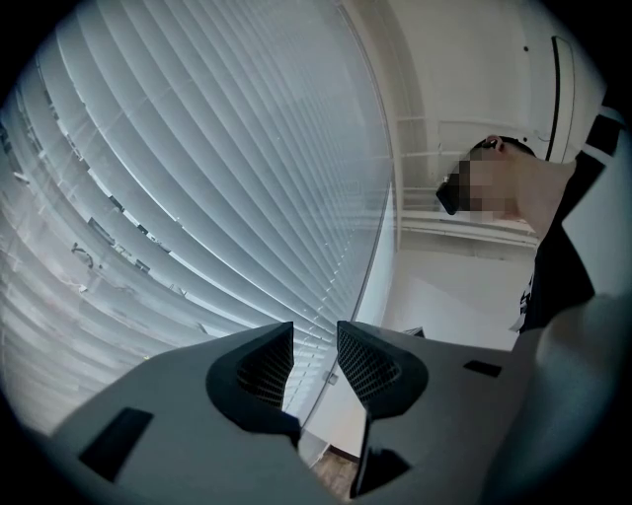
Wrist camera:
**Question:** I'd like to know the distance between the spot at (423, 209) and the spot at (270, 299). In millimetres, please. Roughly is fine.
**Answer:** 2428

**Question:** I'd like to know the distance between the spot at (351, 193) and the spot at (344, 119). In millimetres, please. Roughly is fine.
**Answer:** 194

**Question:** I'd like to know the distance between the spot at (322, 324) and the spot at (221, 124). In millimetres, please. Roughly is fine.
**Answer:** 387

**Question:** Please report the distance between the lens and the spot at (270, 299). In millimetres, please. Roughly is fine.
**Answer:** 198

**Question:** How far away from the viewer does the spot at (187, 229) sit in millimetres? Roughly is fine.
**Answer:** 106

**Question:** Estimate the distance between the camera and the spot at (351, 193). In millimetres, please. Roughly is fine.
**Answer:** 366

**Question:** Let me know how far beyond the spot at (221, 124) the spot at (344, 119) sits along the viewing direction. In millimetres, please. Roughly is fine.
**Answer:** 191

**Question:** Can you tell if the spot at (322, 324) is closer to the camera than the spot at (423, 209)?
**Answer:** yes

